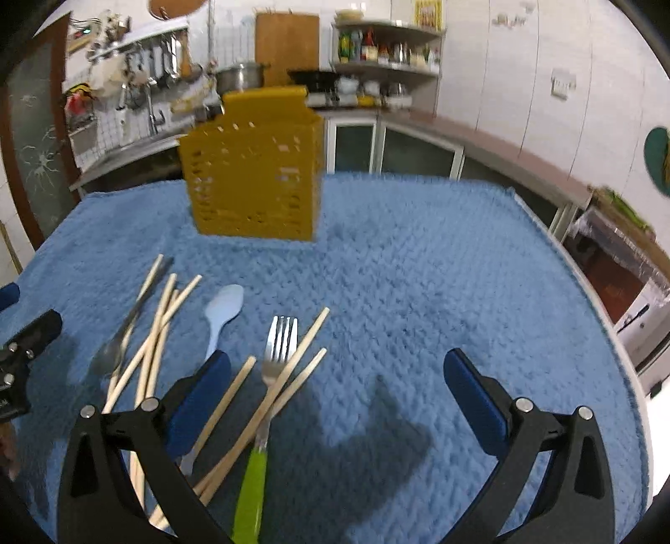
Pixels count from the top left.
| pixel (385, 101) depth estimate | 54.2 in. |
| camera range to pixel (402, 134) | 44.2 in. |
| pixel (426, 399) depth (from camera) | 6.4 in. |
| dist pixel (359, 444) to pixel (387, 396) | 1.6 in. |
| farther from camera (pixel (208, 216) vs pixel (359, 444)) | Pixel (208, 216). |
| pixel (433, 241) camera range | 11.9 in. |
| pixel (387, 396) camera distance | 6.5 in. |
